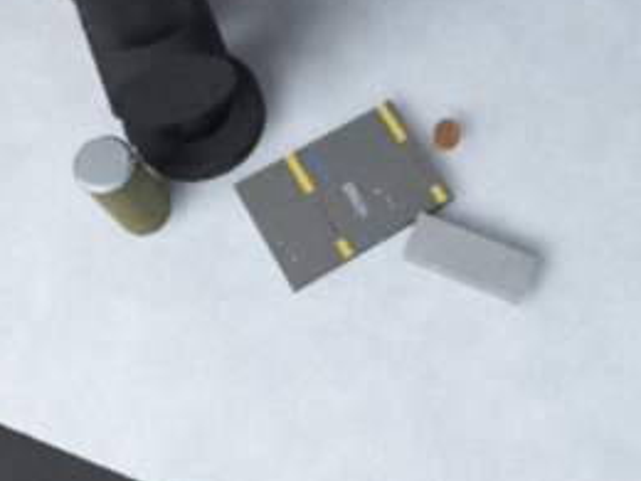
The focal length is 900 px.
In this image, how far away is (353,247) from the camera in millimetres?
886

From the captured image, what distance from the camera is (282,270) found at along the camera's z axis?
2.910 ft

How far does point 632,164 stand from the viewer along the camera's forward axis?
35.25 inches

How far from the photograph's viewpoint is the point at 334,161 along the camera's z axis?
91.5cm

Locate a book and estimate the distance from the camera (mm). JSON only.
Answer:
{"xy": [343, 193], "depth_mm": 903}

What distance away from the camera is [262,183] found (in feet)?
3.004

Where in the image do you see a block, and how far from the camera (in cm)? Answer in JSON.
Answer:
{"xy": [469, 257], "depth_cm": 85.5}

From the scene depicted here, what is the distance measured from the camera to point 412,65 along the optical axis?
0.954 meters
